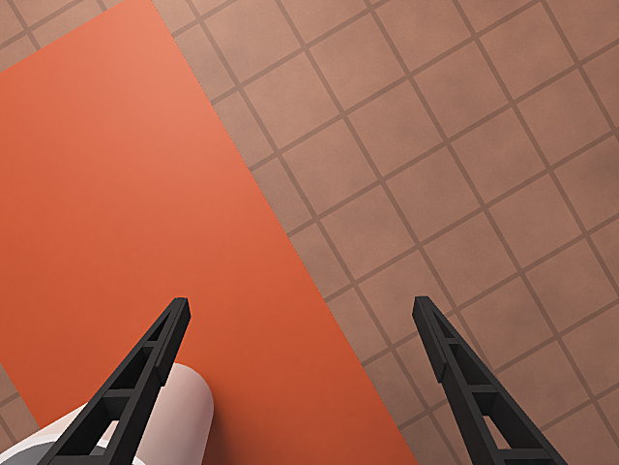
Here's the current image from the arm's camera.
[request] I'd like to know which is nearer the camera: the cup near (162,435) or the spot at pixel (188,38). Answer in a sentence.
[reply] Of the cup near (162,435) and the spot at pixel (188,38), the one in front from the camera's view is the cup near (162,435).
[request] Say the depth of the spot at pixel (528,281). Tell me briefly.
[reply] The spot at pixel (528,281) sits 252 millimetres from the camera.
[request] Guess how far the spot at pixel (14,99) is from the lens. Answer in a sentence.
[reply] The camera is separated from the spot at pixel (14,99) by 245 millimetres.
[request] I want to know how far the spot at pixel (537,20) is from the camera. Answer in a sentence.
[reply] Relative to the camera, the spot at pixel (537,20) sits at a depth of 247 millimetres.
